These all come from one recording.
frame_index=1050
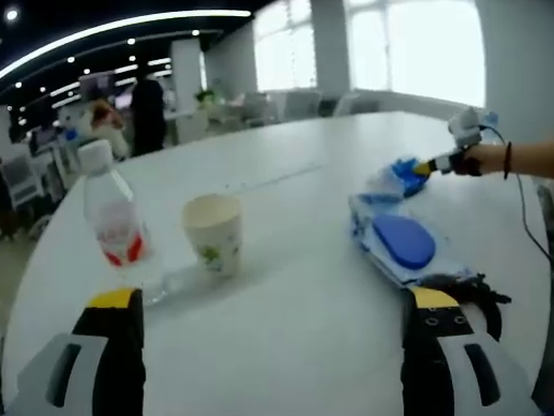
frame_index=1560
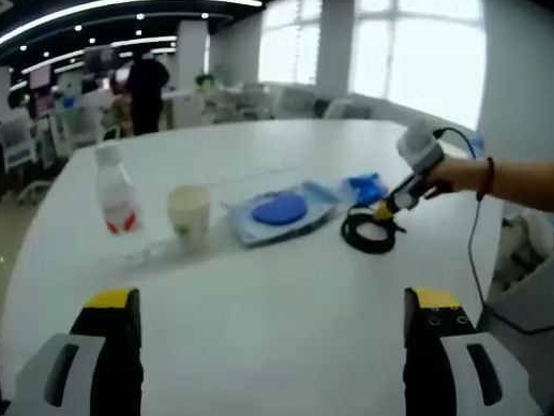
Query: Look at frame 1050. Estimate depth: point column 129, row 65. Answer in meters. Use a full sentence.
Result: The range from the camera to point column 129, row 65 is 4.10 meters.
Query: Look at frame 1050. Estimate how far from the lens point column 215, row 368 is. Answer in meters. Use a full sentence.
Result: Point column 215, row 368 appears at a camera distance of 0.15 meters.
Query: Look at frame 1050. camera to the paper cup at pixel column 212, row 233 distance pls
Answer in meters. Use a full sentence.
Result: The paper cup at pixel column 212, row 233 sits 0.21 meters from the camera.
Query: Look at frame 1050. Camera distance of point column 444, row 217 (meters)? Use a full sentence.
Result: The distance between the lens and point column 444, row 217 is 0.31 meters.
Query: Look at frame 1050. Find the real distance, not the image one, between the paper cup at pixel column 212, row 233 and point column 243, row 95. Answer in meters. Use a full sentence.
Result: Between the paper cup at pixel column 212, row 233 and point column 243, row 95, the distance is 3.16 meters.
